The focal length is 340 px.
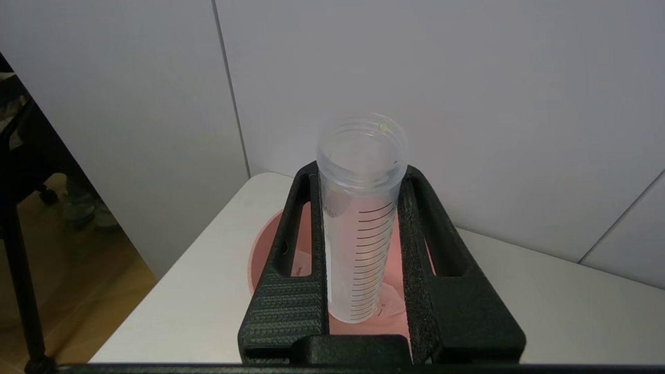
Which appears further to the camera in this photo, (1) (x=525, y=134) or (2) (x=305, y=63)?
(2) (x=305, y=63)

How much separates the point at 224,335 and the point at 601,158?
14.05 inches

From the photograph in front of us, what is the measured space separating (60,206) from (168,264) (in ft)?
3.42

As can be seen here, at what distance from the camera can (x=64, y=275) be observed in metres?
1.27

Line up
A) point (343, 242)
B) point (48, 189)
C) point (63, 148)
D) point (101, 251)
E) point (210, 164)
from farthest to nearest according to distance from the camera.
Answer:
point (48, 189) → point (101, 251) → point (63, 148) → point (210, 164) → point (343, 242)

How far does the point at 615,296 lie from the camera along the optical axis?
322 millimetres

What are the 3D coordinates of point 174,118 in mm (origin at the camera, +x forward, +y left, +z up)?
(449, 208, 89)

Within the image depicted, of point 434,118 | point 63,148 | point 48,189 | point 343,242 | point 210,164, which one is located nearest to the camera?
point 343,242

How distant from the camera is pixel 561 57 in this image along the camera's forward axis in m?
0.24

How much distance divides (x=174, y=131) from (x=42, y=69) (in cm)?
22.0

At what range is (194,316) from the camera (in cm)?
31.3

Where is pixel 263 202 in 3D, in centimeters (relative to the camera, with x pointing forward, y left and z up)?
(41.7, 8.2, -2.2)

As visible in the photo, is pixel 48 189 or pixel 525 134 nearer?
pixel 525 134

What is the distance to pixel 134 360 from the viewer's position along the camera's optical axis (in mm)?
285

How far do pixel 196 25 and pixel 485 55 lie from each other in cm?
27.4

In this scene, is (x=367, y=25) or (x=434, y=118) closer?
(x=367, y=25)

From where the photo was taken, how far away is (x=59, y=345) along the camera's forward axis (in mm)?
1079

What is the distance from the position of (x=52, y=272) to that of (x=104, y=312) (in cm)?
32.7

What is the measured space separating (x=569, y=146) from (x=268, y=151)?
0.32 metres

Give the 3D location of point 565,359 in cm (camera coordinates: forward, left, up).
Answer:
(28.2, -20.1, -14.9)

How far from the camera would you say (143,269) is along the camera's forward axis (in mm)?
1275

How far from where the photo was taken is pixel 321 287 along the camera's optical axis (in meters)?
0.08

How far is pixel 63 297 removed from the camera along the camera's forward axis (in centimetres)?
120.3
